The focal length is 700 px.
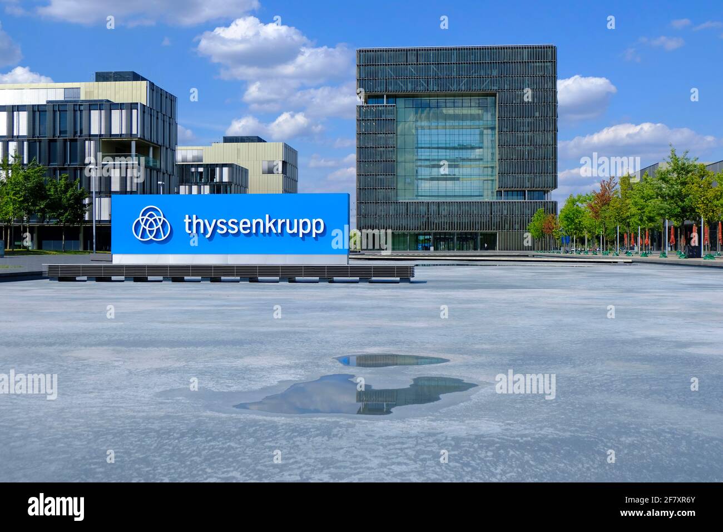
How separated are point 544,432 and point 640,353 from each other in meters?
5.00

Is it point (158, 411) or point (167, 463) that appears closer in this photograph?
point (167, 463)

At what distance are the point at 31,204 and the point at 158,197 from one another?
174 ft

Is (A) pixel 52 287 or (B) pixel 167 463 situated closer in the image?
(B) pixel 167 463

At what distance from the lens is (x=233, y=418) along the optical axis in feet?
21.5

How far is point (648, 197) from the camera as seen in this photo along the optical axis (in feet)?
247

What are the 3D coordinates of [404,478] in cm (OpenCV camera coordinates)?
(30, 147, 481)

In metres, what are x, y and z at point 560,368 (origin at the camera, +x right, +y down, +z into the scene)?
(2.62, 1.35, 9.17)

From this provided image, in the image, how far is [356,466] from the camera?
508cm

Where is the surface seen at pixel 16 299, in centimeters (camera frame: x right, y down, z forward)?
(-1011, 97, 2041)

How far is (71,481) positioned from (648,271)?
132 ft

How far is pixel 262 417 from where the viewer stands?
21.6ft

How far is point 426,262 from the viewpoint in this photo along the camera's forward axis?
57625 millimetres

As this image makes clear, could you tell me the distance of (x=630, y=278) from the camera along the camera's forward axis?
1286 inches

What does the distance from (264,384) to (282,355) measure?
2.06 metres

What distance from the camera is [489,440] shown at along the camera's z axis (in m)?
5.80

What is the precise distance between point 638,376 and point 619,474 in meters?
3.97

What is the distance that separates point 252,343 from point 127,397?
3911mm

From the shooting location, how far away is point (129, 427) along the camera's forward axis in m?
6.24

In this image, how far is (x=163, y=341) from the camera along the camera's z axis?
1160cm

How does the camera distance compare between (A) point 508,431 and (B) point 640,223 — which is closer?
(A) point 508,431
